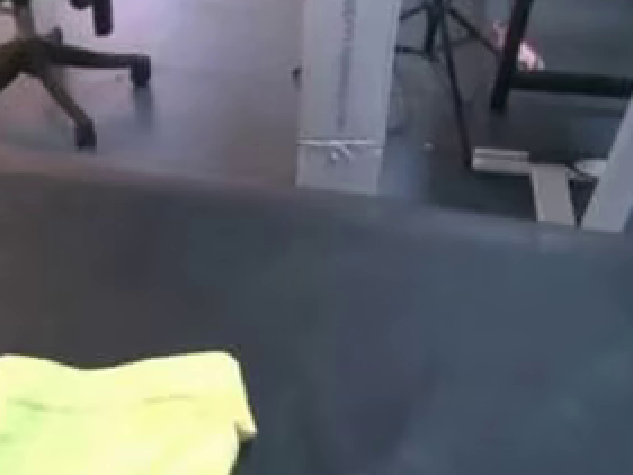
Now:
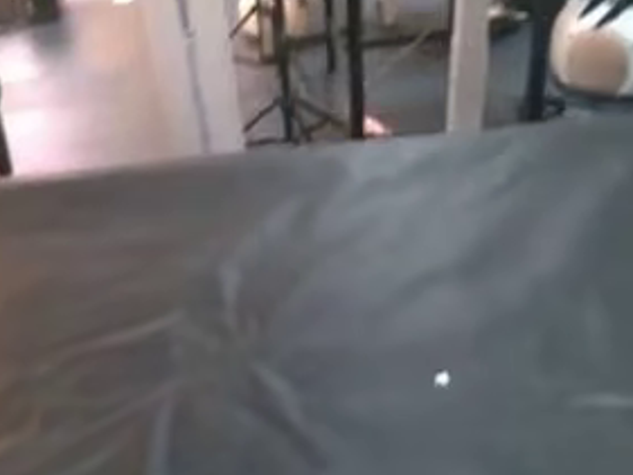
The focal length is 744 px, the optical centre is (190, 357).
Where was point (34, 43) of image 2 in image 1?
out of view
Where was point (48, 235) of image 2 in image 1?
[147, 295]
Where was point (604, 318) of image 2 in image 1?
out of view
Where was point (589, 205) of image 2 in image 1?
out of view
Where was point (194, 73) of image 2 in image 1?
out of view
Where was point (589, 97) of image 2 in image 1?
out of view
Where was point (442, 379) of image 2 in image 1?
out of view
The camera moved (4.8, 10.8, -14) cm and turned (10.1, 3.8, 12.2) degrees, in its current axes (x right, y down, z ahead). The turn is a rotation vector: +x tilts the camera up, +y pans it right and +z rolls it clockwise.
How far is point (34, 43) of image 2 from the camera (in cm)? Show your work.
Match in image 1: out of view, so can't triangulate
Depth: about 416.3 cm
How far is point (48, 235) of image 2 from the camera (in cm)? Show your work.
Match in image 1: (147, 295)
Lens distortion: small
Corrected for the turn = (147, 295) rotated by (-10.1, -3.8, -12.2) degrees = (99, 441)
Parallax in y = 441 - 235 = 206 px
Pixels from centre = 441 - 357 = 84 px
Depth = (focal length * move down - pixels from centre * move ahead) / parallax = (744 * 10.8 - 84 * (-14)) / 206 = (8035.2 - (-1176)) / 206 = 9211.2 / 206 = 44.7 cm
